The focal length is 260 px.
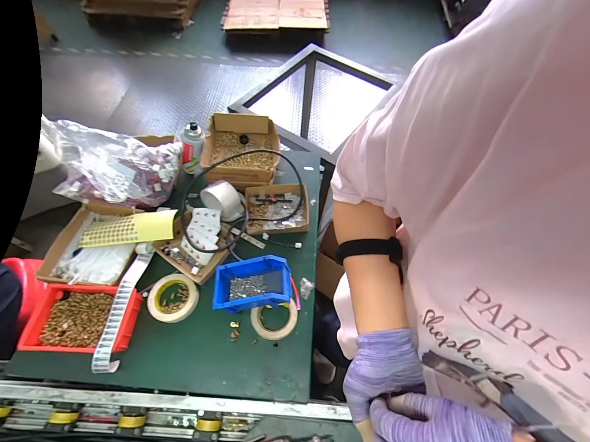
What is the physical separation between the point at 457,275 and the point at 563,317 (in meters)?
0.065

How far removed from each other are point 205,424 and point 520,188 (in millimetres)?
662

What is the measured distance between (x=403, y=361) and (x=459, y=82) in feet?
0.918

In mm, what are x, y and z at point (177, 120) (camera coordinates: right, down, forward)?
(-1071, -914, 2353)

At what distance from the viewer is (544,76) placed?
0.137 m

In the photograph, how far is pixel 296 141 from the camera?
3.265 ft

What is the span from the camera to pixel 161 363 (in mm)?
567

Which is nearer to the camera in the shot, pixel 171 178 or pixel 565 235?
pixel 565 235

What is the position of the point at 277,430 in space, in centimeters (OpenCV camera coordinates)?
(-3.4, 41.1, 50.7)

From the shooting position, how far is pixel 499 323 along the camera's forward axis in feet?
0.655

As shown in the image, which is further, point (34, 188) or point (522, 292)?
point (34, 188)

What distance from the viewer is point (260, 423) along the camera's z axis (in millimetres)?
512

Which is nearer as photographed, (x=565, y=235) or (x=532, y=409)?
(x=565, y=235)

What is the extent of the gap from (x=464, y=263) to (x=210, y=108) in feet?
8.736

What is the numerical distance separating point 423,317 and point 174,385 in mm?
541

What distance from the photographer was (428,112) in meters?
0.197

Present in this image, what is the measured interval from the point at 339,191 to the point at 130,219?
0.590 meters

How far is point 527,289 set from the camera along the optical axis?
18.1 centimetres

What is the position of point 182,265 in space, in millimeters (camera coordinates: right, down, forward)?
(-291, 115, 669)

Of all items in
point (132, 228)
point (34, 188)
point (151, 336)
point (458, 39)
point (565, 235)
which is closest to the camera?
point (565, 235)

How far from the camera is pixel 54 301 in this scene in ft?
1.934

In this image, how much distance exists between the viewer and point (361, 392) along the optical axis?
0.932ft

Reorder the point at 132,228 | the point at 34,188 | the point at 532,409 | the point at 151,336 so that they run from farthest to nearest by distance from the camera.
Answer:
1. the point at 34,188
2. the point at 132,228
3. the point at 151,336
4. the point at 532,409
